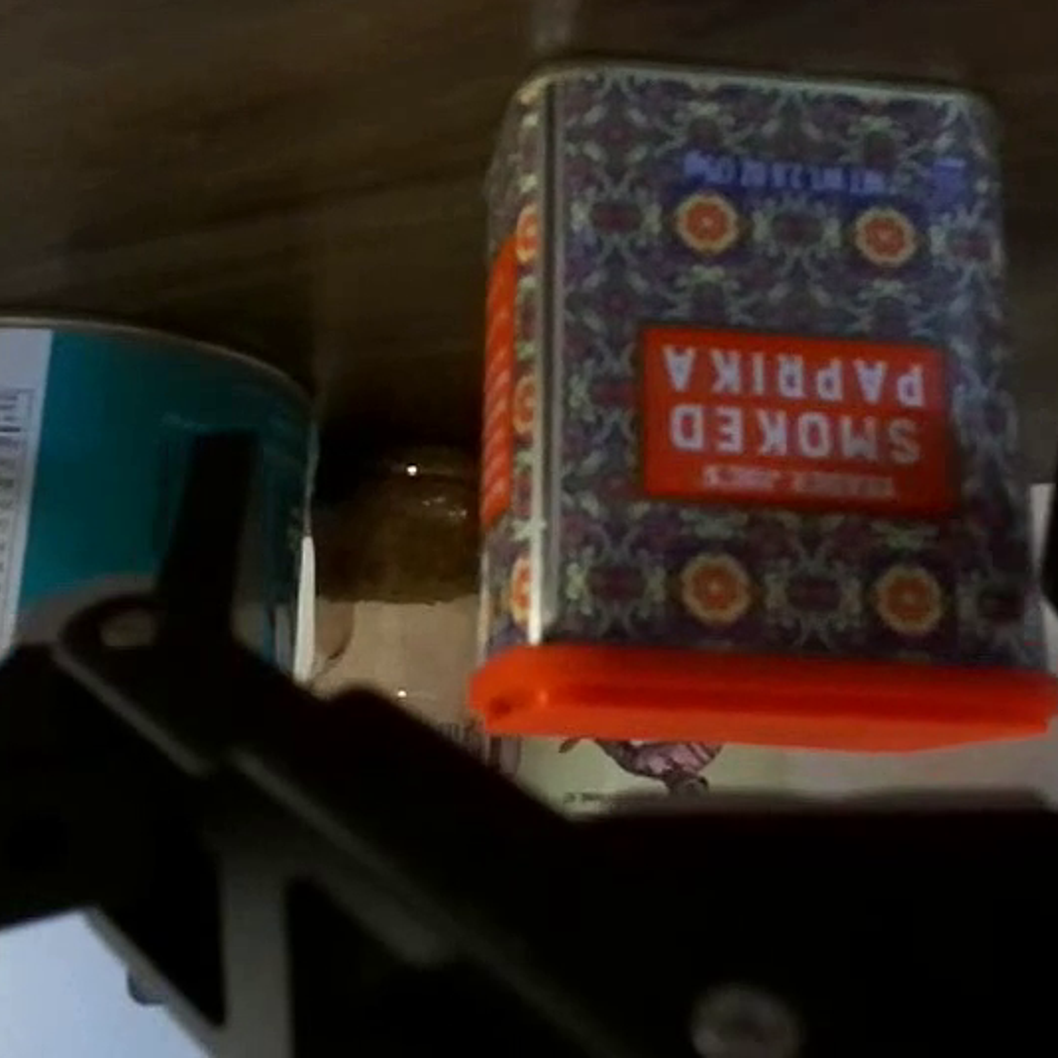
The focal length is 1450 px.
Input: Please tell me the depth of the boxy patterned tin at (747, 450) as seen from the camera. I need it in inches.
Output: 6.3
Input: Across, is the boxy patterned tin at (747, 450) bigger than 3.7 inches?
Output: No
